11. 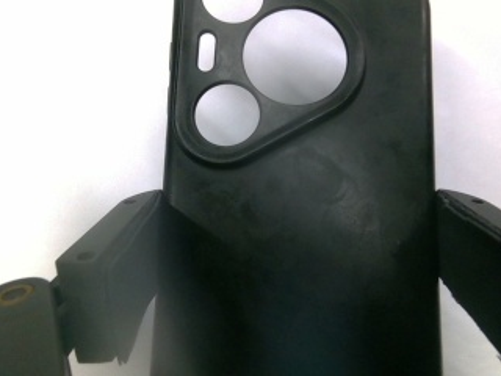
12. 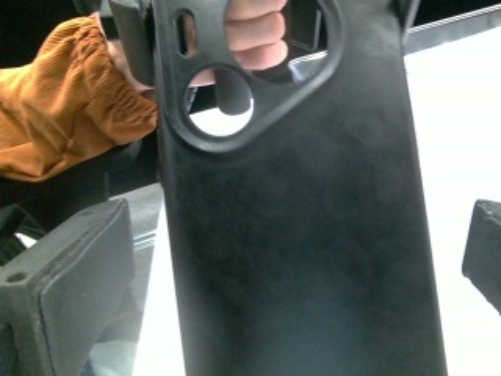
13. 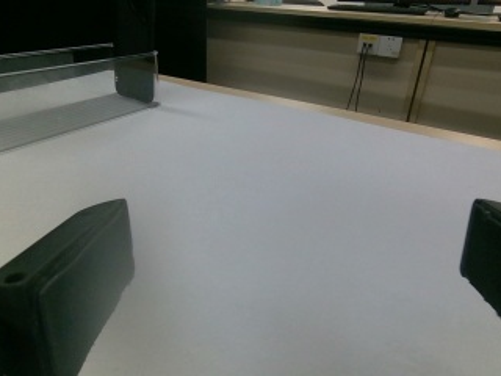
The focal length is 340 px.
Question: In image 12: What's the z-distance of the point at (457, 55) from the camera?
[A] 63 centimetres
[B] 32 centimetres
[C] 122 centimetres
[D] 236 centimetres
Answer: [B]

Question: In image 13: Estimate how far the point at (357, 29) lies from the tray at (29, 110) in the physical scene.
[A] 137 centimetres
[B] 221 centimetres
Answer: [A]

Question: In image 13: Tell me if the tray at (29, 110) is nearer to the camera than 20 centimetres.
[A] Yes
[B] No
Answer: [B]

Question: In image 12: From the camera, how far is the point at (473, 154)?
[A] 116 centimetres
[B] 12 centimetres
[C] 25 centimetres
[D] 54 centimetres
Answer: [C]

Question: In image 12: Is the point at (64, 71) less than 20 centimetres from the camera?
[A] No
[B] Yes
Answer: [A]

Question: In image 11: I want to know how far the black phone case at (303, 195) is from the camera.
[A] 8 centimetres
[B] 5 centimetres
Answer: [A]

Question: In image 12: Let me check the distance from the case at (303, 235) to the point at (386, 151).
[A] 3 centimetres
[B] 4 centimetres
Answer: [A]

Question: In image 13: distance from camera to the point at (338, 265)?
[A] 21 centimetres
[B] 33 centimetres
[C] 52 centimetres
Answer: [A]

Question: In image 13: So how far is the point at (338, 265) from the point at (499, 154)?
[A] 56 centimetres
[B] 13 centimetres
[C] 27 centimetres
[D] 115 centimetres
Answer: [C]

